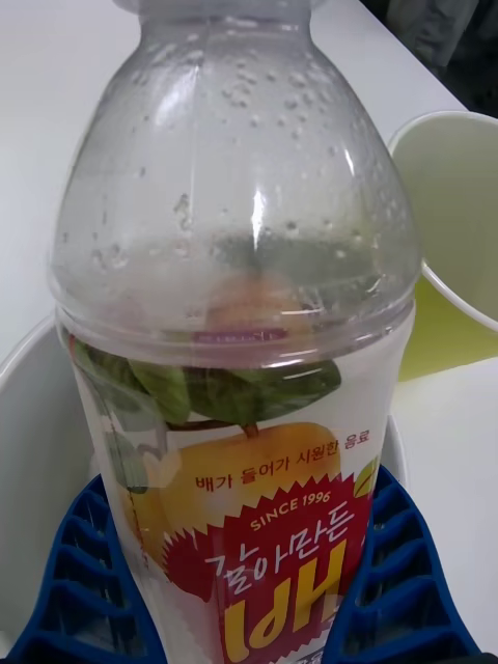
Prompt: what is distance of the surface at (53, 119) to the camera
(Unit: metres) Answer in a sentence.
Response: Relative to the camera, the surface at (53, 119) sits at a depth of 0.495 m.

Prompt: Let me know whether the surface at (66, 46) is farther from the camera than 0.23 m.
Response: Yes

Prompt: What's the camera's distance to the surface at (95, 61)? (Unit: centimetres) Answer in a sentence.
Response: The depth of the surface at (95, 61) is 55.1 cm.

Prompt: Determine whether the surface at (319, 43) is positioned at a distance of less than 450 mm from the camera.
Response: No

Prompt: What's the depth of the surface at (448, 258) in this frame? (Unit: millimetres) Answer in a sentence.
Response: Along the camera's viewing axis, the surface at (448, 258) is 447 mm out.

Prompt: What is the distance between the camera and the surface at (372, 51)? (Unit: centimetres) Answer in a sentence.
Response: The estimated depth of the surface at (372, 51) from the camera is 71.1 cm.

